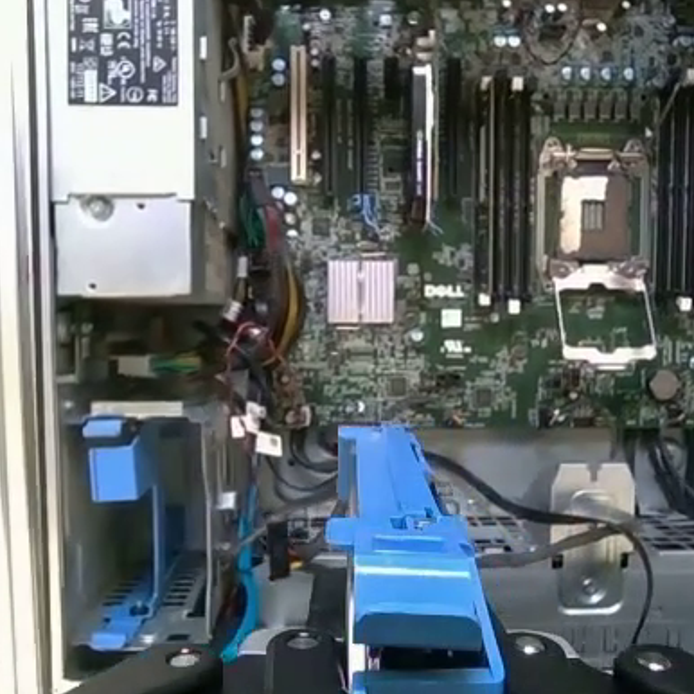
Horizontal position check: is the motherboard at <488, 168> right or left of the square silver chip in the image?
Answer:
Right
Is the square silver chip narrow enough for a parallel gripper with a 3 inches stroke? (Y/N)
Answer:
Y
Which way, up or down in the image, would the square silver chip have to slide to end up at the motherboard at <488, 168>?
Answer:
Up
